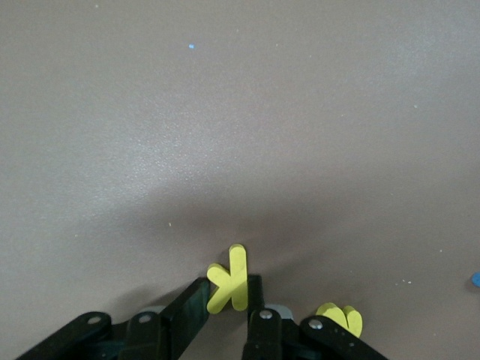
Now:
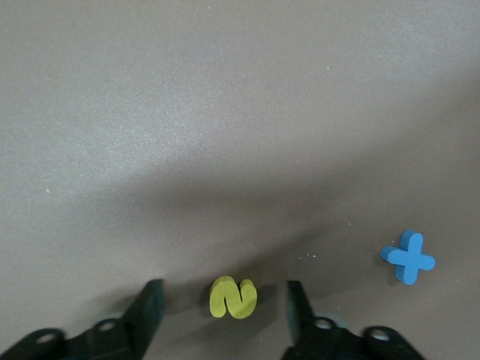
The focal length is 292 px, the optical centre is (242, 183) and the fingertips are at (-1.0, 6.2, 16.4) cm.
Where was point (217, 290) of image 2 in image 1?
[326, 315]
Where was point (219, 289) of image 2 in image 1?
[328, 315]
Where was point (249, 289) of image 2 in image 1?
[355, 316]
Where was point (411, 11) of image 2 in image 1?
out of view
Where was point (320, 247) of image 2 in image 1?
[414, 273]
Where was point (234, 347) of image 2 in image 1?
out of view
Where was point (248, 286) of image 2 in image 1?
[354, 312]
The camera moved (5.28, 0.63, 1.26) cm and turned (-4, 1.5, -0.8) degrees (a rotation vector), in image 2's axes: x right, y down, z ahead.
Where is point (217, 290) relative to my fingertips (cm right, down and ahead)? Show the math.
Match in image 1: (326, 315)
Lens distortion: small
Corrected for the turn = (326, 315) rotated by (4, -1.5, 0.8) degrees = (314, 291)
Disparity in x = 314 − 217 = 97 px
Pixels from centre = 314 − 242 = 72 px
Depth = (focal length × move right − pixels from centre × move ahead) ÷ disparity = (292 × 5.28 − 72 × 1.26) ÷ 97 = (1541.76 − 90.72) ÷ 97 = 1451.04 ÷ 97 = 15.0 cm
Right of the camera = (x − centre x) × depth ÷ focal length = (217 − 242) × 15.0 ÷ 292 = -1.3 cm
Down from the camera = (y − centre y) × depth ÷ focal length = (290 − 183) × 15.0 ÷ 292 = 5.5 cm
From the fingertips = (right, down, depth) − fingertips = (-1.3, 5.5, 15.0) − (-1.0, 6.2, 16.4) = (-0.3, -0.7, -1.4) cm
Between the fingers? yes
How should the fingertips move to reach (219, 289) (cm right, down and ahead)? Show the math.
Match in image 1: (328, 315)
Lens distortion: small
Corrected for the turn = (328, 315) rotated by (4, -1.5, 0.8) degrees = (316, 291)
Disparity in x = 316 − 219 = 97 px
Pixels from centre = 316 − 242 = 74 px
Depth = (focal length × move right − pixels from centre × move ahead) ÷ disparity = (292 × 5.28 − 74 × 1.26) ÷ 97 = (1541.76 − 93.24) ÷ 97 = 1448.52 ÷ 97 = 14.9 cm
Right of the camera = (x − centre x) × depth ÷ focal length = (219 − 242) × 14.9 ÷ 292 = -1.2 cm
Down from the camera = (y − centre y) × depth ÷ focal length = (289 − 183) × 14.9 ÷ 292 = 5.4 cm
From the fingertips = (right, down, depth) − fingertips = (-1.2, 5.4, 14.9) − (-1.0, 6.2, 16.4) = (-0.2, -0.8, -1.5) cm
Between the fingers? yes
